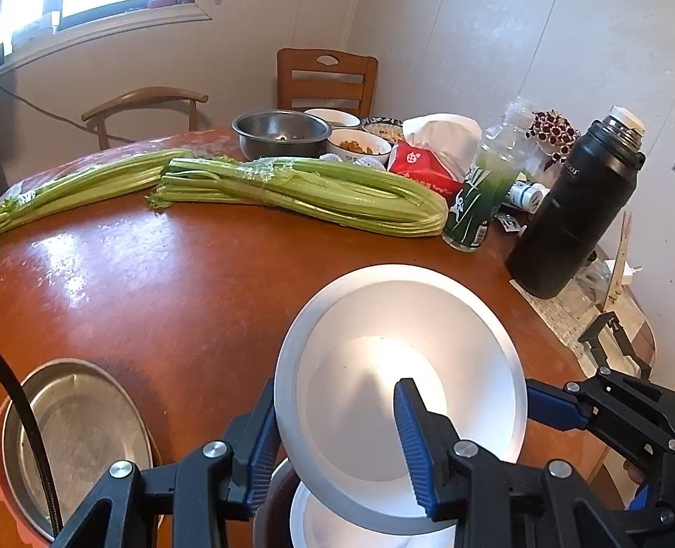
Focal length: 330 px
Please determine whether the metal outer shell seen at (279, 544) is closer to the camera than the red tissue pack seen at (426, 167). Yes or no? yes
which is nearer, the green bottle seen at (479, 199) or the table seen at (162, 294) table
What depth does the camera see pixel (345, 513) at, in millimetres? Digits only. 87
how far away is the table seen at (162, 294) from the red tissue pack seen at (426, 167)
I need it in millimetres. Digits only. 393
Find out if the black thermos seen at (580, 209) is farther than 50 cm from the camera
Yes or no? no
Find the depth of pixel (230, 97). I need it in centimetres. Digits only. 113.6
